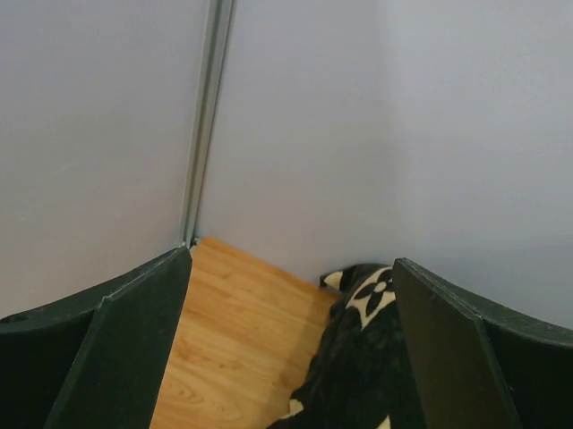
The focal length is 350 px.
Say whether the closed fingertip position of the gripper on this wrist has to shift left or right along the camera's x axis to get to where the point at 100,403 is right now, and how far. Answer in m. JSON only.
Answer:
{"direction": "left", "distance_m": 0.045}

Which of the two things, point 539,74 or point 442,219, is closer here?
point 539,74

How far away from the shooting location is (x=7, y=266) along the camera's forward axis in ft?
1.155

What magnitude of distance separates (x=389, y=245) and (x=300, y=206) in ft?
0.641

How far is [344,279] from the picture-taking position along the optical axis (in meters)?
0.732

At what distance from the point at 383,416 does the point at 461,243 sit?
349 millimetres

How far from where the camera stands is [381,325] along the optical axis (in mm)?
535

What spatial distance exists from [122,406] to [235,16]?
0.588 m

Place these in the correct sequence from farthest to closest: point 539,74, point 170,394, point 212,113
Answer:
point 212,113 > point 170,394 > point 539,74

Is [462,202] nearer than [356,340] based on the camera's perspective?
No

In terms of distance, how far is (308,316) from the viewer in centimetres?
75.0

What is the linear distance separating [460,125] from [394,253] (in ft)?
0.905

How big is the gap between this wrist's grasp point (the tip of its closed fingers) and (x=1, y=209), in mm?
317

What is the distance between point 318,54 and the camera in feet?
1.772

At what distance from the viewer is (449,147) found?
55.9cm

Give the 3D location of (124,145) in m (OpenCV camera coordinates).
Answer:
(-0.222, -0.096, 0.461)

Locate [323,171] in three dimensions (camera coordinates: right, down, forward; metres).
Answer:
(0.059, -0.087, 0.651)

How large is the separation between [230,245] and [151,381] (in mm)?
733

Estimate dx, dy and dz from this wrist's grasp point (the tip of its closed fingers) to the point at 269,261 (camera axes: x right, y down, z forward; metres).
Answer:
(-0.051, 0.085, 0.682)

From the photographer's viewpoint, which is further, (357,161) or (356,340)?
(357,161)

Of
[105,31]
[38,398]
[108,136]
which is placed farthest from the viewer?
[108,136]

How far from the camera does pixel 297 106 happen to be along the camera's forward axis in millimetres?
596

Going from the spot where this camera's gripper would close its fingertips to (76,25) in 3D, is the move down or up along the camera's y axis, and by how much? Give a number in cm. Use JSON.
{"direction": "up", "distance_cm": 19.4}

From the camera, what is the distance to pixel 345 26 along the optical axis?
50.8 centimetres

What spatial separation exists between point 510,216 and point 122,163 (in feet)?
2.037

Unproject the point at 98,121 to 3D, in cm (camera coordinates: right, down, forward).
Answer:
(-22.1, -10.9, 39.4)

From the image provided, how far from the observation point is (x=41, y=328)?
0.208 ft
